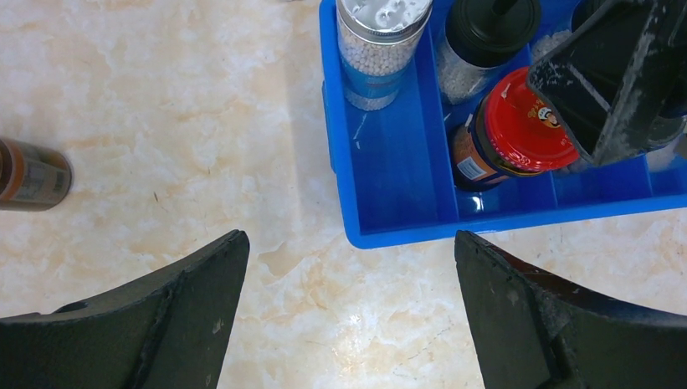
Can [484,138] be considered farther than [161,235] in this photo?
No

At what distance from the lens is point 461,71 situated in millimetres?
280

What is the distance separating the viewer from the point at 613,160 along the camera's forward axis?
147mm

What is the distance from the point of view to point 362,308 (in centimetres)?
34.3

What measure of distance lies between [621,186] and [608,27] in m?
0.237

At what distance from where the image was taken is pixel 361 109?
35.4cm

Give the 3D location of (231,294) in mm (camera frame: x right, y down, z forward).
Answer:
(-40, 36, 129)

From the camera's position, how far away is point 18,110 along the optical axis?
35.5 cm

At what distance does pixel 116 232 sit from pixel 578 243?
449 mm

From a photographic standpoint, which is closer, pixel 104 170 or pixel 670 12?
pixel 670 12

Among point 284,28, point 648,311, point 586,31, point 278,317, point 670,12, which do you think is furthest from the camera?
point 284,28

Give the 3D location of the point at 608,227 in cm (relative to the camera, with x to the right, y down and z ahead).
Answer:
(26.4, 3.3, 35.1)

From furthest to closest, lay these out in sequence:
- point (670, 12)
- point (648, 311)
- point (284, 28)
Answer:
point (284, 28)
point (670, 12)
point (648, 311)

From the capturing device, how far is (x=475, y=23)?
246 millimetres

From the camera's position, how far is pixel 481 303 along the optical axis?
0.390 ft

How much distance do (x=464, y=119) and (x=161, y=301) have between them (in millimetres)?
334

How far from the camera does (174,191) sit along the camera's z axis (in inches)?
13.80

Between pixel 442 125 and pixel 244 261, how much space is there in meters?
0.211

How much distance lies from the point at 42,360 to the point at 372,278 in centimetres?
30.7

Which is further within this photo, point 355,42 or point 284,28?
point 284,28

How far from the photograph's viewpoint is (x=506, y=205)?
349mm

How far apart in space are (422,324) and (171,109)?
321 millimetres

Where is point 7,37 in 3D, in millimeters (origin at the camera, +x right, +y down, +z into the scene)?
(-333, -156, 361)
